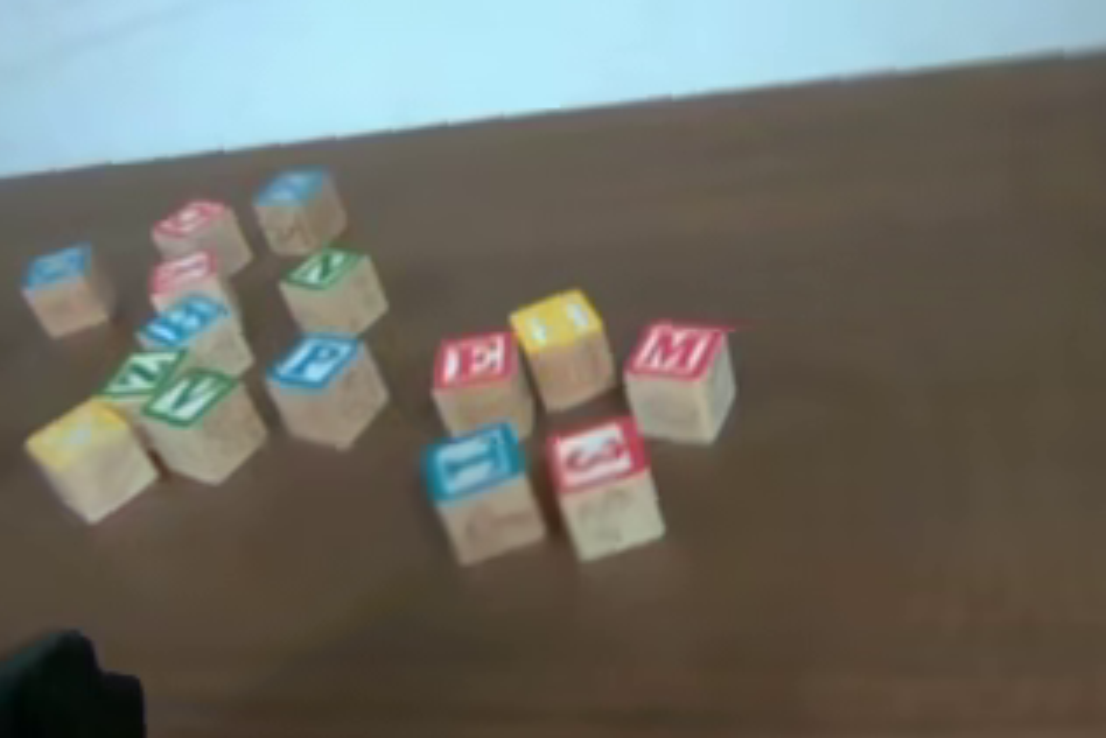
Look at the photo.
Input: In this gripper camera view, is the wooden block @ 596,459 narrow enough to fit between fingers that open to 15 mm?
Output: no
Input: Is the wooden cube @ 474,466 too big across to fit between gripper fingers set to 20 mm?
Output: yes
